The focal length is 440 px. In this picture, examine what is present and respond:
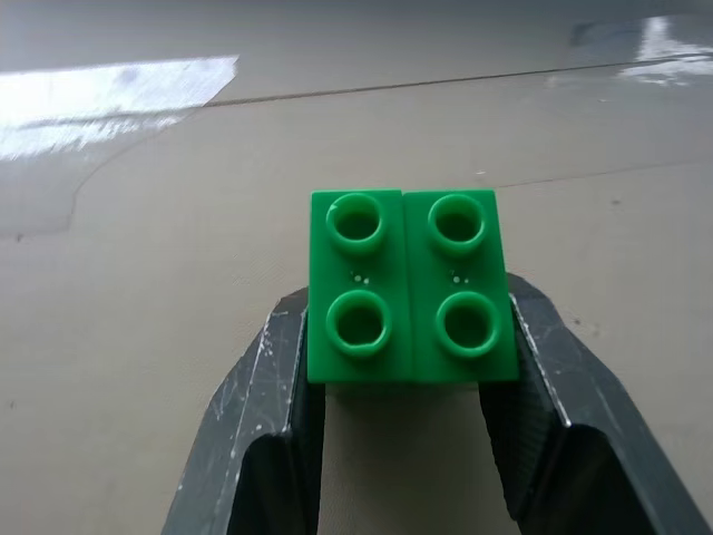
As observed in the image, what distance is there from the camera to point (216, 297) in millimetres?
107

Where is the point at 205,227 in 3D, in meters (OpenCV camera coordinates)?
(-0.040, -0.011, 0.118)

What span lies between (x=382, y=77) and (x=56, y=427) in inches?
5.41

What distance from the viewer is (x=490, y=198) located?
7.7 centimetres

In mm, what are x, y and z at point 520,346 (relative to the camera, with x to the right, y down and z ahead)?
(26, 12, 69)

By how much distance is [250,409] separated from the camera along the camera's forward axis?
6.1 centimetres

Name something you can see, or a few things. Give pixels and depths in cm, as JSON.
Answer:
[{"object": "green cube", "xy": [402, 287], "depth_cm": 7.2}]

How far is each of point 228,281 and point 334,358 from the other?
0.166ft

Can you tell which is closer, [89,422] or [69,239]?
[89,422]

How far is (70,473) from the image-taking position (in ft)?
0.291

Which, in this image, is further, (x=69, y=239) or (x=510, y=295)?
(x=69, y=239)

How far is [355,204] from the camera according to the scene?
76 millimetres

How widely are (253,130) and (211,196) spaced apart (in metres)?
0.029

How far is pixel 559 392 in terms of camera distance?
60 millimetres

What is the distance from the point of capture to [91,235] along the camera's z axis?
11.9 centimetres

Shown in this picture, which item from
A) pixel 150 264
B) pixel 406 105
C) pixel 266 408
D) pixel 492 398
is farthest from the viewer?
pixel 406 105

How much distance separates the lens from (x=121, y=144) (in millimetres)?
136
